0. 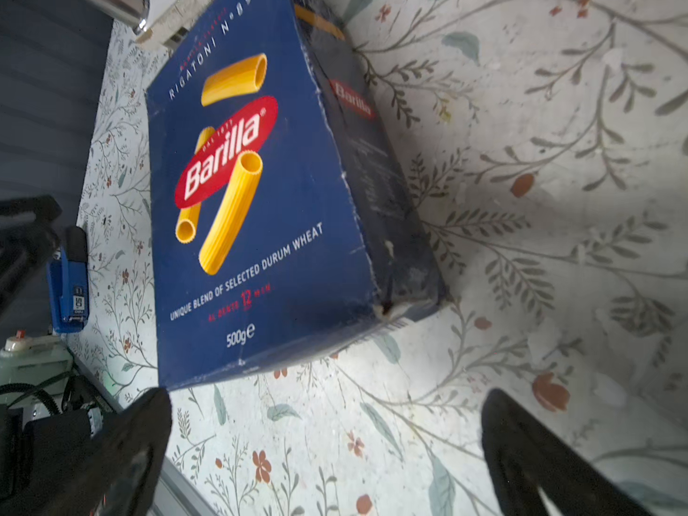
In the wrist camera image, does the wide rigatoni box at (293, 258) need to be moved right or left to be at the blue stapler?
left
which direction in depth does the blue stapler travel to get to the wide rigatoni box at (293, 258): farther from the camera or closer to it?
closer
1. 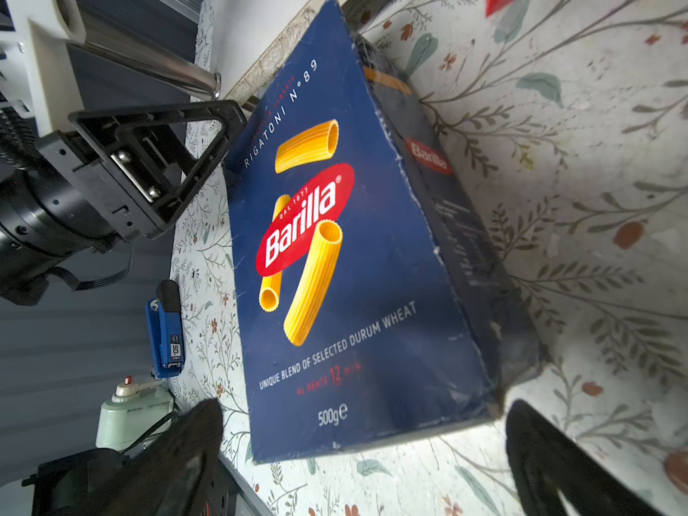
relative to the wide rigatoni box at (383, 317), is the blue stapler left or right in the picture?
left
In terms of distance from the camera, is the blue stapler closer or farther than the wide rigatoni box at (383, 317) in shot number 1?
farther
